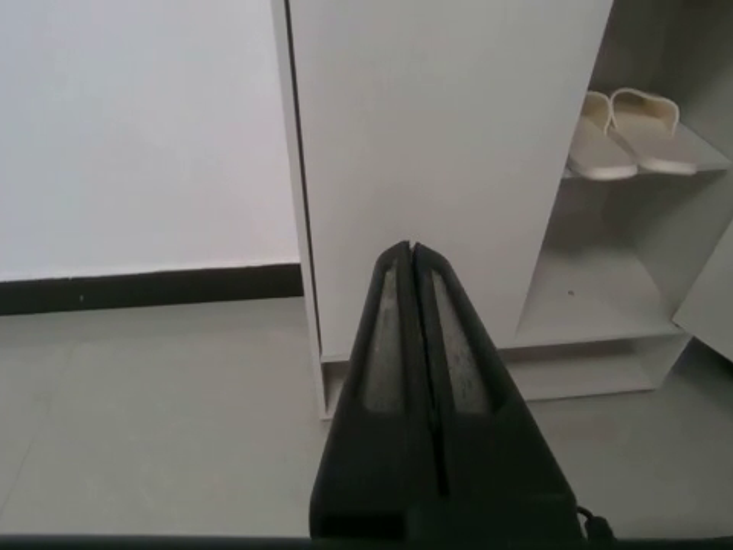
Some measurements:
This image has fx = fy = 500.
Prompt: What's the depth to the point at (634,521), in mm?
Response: 663 millimetres

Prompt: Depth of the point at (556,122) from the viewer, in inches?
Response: 18.6 inches

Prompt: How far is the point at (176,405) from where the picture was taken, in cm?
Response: 77.6 centimetres

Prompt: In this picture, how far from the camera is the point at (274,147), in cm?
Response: 75.8 centimetres

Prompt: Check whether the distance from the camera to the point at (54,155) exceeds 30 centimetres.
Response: yes

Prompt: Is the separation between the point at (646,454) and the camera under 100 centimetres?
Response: yes

